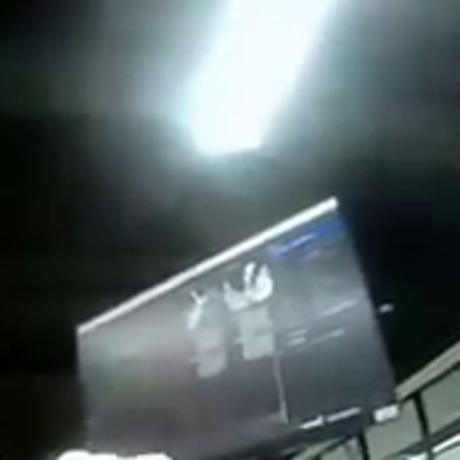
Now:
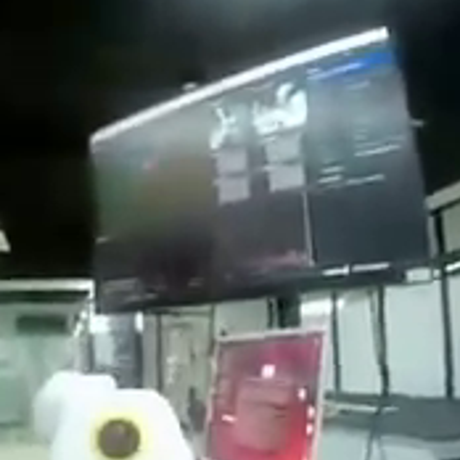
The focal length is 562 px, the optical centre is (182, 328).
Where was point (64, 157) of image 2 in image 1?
[48, 374]
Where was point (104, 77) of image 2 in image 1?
[84, 289]
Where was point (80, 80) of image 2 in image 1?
[62, 292]
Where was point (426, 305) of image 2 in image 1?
out of view
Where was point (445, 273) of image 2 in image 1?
[432, 454]
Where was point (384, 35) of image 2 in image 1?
[337, 205]
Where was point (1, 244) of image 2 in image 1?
out of view
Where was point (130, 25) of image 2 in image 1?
[107, 235]
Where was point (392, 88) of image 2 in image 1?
[347, 255]
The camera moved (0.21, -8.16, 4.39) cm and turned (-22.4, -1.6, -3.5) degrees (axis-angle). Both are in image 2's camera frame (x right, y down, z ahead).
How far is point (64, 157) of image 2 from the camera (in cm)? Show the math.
In image 1: (48, 374)
Lens distortion: too large to triangulate
Estimated depth ~ 352.3 cm
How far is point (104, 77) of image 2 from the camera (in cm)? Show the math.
In image 1: (84, 289)
Lens distortion: too large to triangulate
Estimated depth ~ 265.1 cm
